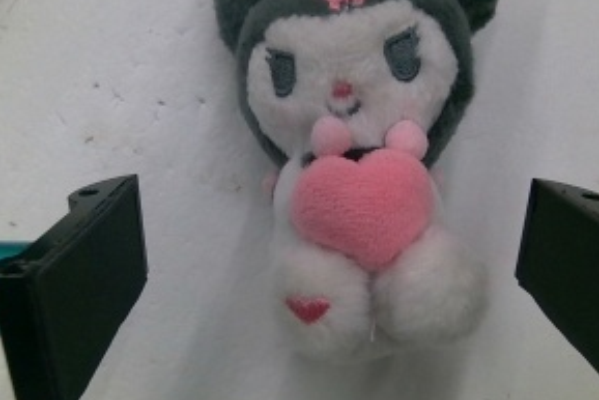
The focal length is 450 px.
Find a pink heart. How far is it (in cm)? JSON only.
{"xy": [361, 202], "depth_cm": 8.8}
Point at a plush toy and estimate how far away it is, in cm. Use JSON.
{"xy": [351, 11], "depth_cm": 10.1}
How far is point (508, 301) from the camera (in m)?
0.135
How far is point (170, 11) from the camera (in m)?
0.166
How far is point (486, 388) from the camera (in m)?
0.130
